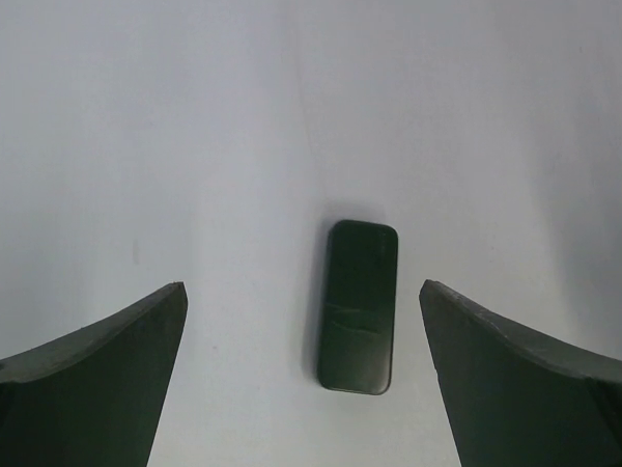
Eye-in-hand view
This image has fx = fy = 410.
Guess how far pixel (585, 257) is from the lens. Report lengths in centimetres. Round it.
Estimated at 46 centimetres.
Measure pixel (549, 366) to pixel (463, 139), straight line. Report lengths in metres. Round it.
I get 0.46 metres.
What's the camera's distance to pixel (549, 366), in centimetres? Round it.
About 7 centimetres.
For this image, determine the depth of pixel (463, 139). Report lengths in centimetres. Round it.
It's about 49 centimetres away.
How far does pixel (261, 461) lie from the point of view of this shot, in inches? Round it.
The camera is 14 inches from pixel (261, 461).
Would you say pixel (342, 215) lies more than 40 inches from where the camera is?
No
